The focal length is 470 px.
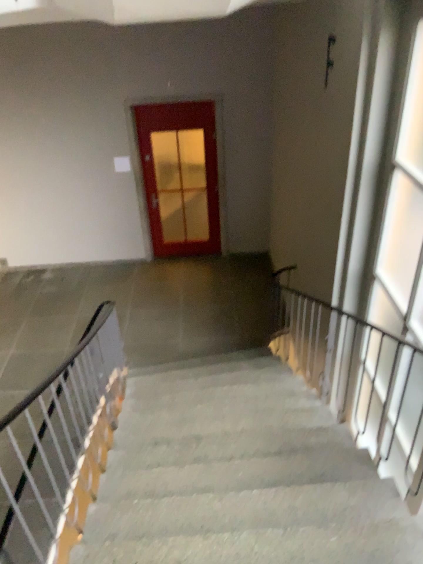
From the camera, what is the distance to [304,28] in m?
4.00

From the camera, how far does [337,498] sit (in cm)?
240

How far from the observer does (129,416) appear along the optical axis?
3.69 meters

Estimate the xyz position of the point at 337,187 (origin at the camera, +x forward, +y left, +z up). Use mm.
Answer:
(4043, -1084, 759)

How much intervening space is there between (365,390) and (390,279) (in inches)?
39.7

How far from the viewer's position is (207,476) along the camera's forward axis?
2.69 m

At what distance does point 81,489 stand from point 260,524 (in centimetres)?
88

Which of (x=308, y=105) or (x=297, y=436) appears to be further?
(x=308, y=105)

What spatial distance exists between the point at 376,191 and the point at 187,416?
7.13 ft

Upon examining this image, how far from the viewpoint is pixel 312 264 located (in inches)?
176

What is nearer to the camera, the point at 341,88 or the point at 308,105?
the point at 341,88

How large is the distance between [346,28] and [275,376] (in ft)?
9.64

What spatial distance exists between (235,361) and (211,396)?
0.94 m

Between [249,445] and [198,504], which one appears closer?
[198,504]

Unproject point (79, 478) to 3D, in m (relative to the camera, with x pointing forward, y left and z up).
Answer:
(2.35, 0.65, -1.01)

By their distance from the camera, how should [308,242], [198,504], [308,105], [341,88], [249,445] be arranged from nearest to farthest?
[198,504] → [249,445] → [341,88] → [308,105] → [308,242]

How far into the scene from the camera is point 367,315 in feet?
11.6

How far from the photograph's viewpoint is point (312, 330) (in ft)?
14.3

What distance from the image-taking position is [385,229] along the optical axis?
3463mm

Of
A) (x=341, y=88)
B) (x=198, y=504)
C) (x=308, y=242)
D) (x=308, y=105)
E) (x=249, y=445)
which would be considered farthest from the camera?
(x=308, y=242)

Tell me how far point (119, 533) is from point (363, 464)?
1.45 m

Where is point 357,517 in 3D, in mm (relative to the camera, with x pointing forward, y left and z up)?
(2230, -691, -1142)

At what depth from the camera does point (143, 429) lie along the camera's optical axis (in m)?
3.43
